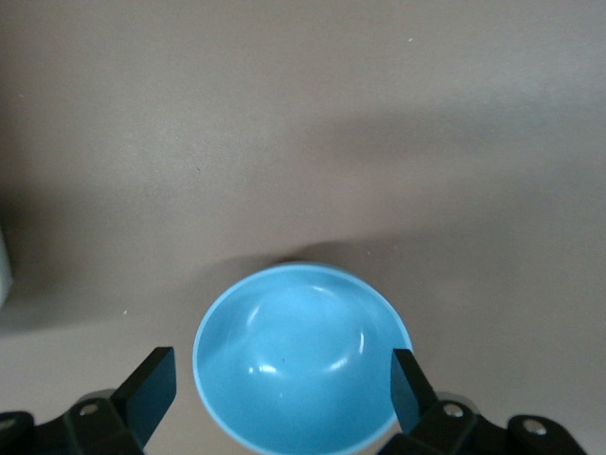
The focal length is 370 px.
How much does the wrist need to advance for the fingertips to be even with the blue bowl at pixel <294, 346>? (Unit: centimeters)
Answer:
9.3 centimeters
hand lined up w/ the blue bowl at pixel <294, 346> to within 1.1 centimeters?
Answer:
No
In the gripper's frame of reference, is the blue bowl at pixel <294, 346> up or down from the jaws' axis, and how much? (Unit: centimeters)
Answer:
Down 2.7 centimeters
